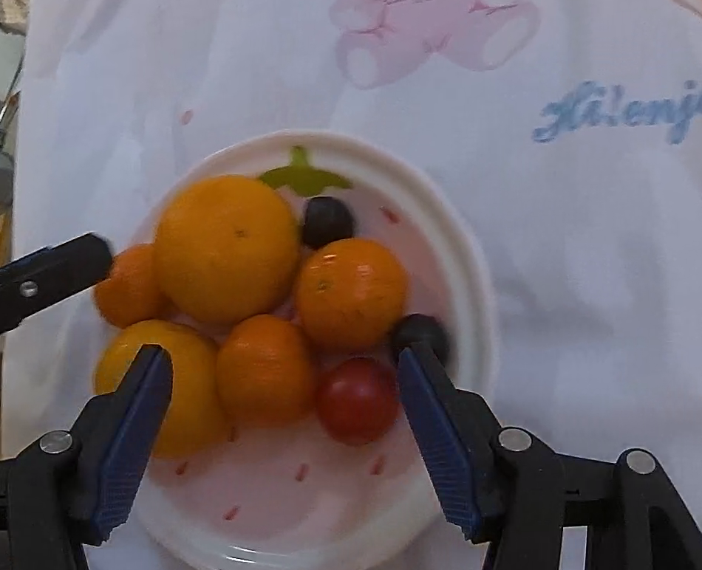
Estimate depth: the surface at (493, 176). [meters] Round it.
Roughly 0.17 meters
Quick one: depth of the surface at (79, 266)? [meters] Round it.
Roughly 0.14 meters
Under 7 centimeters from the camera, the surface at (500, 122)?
No
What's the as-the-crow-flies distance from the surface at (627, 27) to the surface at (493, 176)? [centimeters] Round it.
Roughly 9 centimeters
